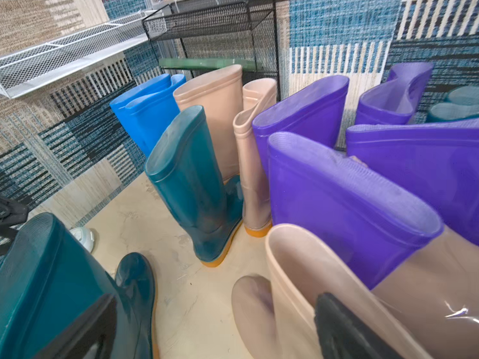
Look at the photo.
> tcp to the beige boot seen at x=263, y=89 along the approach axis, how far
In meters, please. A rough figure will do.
0.35
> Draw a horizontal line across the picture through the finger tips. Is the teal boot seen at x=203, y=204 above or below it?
above
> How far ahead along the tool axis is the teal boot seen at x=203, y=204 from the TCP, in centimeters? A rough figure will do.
26
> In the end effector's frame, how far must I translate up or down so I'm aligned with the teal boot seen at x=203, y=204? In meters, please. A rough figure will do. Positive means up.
-0.10
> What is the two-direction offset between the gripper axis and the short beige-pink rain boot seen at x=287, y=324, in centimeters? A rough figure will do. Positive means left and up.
-5, -8
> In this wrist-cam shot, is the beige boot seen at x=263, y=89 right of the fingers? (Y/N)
Y
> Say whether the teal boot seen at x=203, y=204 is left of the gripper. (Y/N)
Y
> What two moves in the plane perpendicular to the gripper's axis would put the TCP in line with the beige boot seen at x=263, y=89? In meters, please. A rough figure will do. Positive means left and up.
-0.08, 0.06
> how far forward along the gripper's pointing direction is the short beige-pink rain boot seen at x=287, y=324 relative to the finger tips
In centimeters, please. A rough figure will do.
4
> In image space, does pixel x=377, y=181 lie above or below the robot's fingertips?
above
